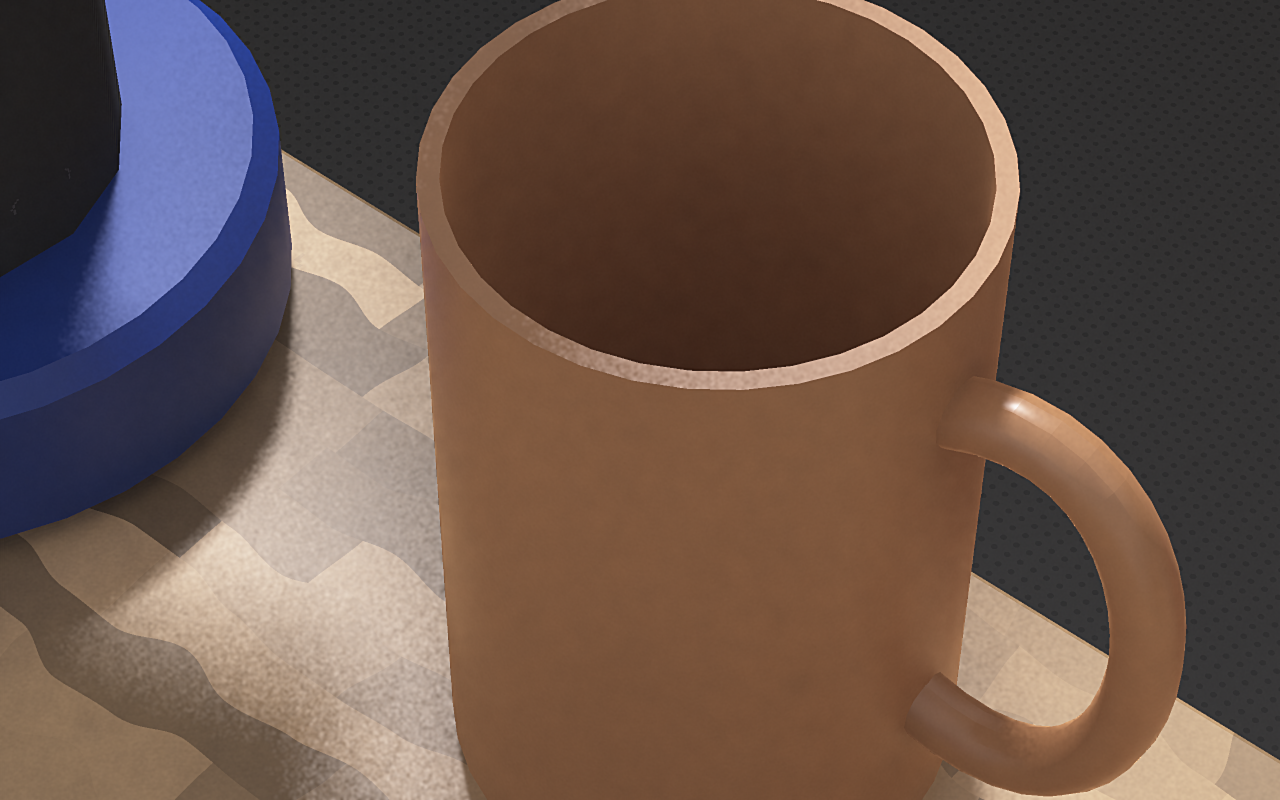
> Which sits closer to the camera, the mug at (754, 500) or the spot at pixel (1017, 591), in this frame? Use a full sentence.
Of the mug at (754, 500) and the spot at pixel (1017, 591), the lower depth value goes to the mug at (754, 500).
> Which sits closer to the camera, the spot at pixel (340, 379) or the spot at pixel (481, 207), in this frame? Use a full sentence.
Of the spot at pixel (340, 379) and the spot at pixel (481, 207), the lower depth value goes to the spot at pixel (481, 207).
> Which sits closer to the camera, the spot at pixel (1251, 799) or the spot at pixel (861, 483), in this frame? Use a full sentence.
Of the spot at pixel (1251, 799) and the spot at pixel (861, 483), the lower depth value goes to the spot at pixel (861, 483).
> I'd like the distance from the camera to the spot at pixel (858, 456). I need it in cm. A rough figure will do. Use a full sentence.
The depth of the spot at pixel (858, 456) is 39 centimetres.
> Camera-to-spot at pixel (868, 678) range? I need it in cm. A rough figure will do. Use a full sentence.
Looking through the camera, the spot at pixel (868, 678) is about 43 centimetres away.
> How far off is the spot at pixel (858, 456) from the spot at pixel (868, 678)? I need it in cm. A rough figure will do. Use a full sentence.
The spot at pixel (858, 456) lies at a distance from the spot at pixel (868, 678) of about 5 centimetres.
